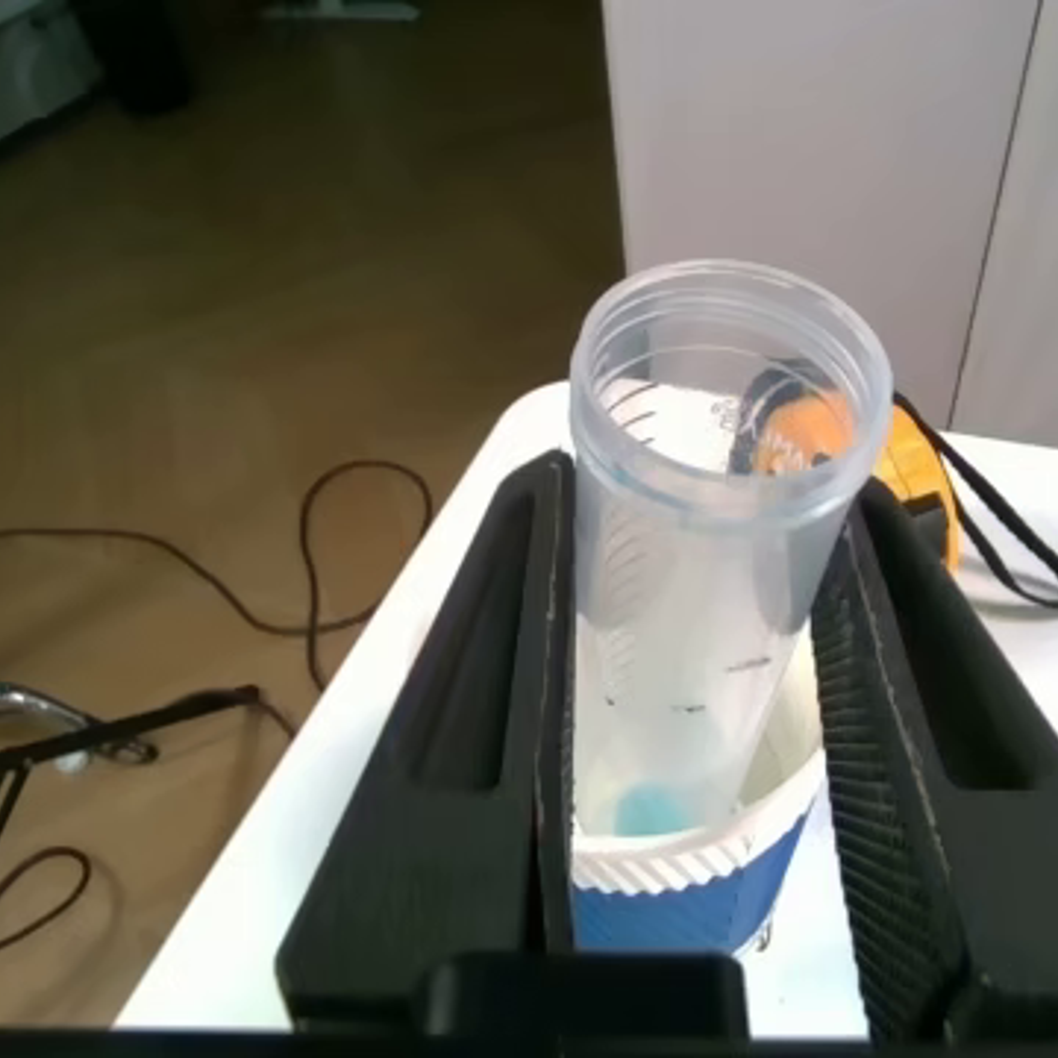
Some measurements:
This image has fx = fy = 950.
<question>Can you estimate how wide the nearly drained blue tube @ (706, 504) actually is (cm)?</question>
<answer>2.9 cm</answer>
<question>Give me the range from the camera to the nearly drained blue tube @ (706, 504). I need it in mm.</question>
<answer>95 mm</answer>
